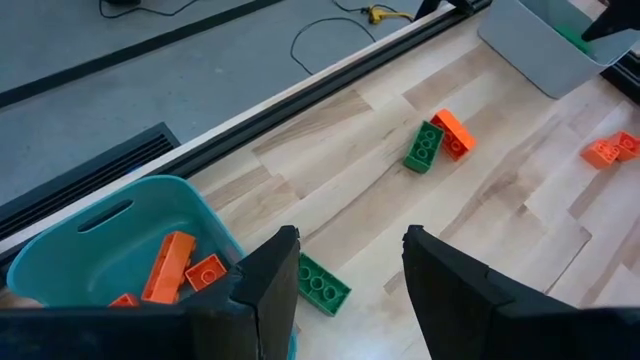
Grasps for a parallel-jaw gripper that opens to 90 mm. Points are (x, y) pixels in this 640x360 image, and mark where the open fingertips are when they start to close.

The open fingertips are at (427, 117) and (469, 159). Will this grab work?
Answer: Yes

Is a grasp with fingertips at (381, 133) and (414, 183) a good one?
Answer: No

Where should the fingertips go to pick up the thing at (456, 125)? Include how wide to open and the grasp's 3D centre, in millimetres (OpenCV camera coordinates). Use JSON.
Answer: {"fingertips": [[410, 129], [464, 164]], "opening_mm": 83, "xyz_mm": [152, -48, 428]}

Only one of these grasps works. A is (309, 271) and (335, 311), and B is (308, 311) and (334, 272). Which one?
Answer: B

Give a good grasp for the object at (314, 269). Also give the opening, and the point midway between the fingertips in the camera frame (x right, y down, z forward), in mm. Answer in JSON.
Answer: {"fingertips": [[303, 312], [333, 266]], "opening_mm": 55, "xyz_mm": [-4, 109, 334]}

